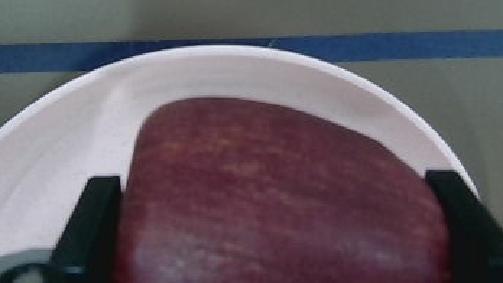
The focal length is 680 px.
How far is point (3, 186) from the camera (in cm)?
21.8
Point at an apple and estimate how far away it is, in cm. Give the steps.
Position in the image: (284, 253)
Opposite edges: (117, 244), (447, 244)
Apparent size = 447 - 117 = 330 px
Real size ≈ 6.3 cm
Distance = focal length · real size / apparent size = 680 · 6.3 / 330 = 13.0 cm
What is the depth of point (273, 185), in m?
0.135
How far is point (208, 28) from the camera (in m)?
0.230
